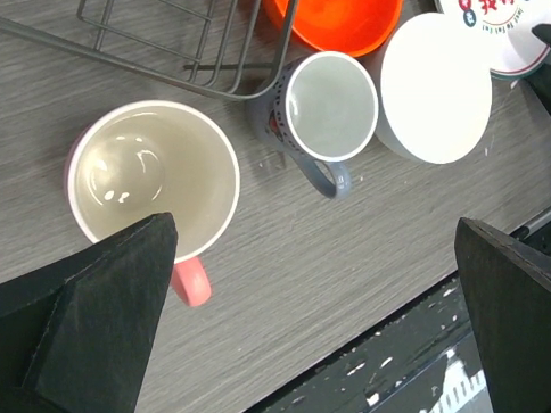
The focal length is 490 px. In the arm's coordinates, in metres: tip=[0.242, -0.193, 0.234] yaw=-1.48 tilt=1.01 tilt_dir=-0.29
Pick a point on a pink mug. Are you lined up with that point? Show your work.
Pink mug: at (153, 160)
Where the gripper would land, going straight down: (152, 196)
Error right in the image ≈ -0.001 m
Error up in the image ≈ 0.024 m
Image right, in the arm's axes = (cos(yaw), sin(yaw)) = (cos(-1.48), sin(-1.48)) = (0.091, -0.996)
Image up, in the arm's axes = (-sin(yaw), cos(yaw)) = (0.996, 0.091)
Move = error right · image right + error up · image up = -0.001 · (0.091, -0.996) + 0.024 · (0.996, 0.091) = (0.024, 0.003) m
Goal = tip + move = (0.242, -0.193) + (0.024, 0.003) = (0.266, -0.190) m
Distance to move = √(0.024² + 0.003²) = 0.024 m
Lined up (within 0.02 m)? 0.024 ≥ 0.02, so no
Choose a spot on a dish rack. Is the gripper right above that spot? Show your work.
Dish rack: at (210, 68)
Where the gripper would land, going straight down: (152, 196)
Error right in the image ≈ 0.036 m
Error up in the image ≈ 0.090 m
Image right, in the arm's axes = (cos(yaw), sin(yaw)) = (cos(-1.48), sin(-1.48)) = (0.091, -0.996)
Image up, in the arm's axes = (-sin(yaw), cos(yaw)) = (0.996, 0.091)
Move = error right · image right + error up · image up = 0.036 · (0.091, -0.996) + 0.090 · (0.996, 0.091) = (0.093, -0.028) m
Goal = tip + move = (0.242, -0.193) + (0.093, -0.028) = (0.335, -0.221) m
Distance to move = √(0.093² + (-0.028)²) = 0.097 m
Lined up (within 0.02 m)? 0.097 ≥ 0.02, so no
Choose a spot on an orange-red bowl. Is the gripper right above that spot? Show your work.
Orange-red bowl: at (351, 0)
Where the gripper would land, going straight down: (152, 196)
Error right in the image ≈ 0.138 m
Error up in the image ≈ 0.149 m
Image right, in the arm's axes = (cos(yaw), sin(yaw)) = (cos(-1.48), sin(-1.48)) = (0.091, -0.996)
Image up, in the arm's axes = (-sin(yaw), cos(yaw)) = (0.996, 0.091)
Move = error right · image right + error up · image up = 0.138 · (0.091, -0.996) + 0.149 · (0.996, 0.091) = (0.161, -0.124) m
Goal = tip + move = (0.242, -0.193) + (0.161, -0.124) = (0.403, -0.317) m
Distance to move = √(0.161² + (-0.124)²) = 0.203 m
Lined up (within 0.02 m)? 0.203 ≥ 0.02, so no
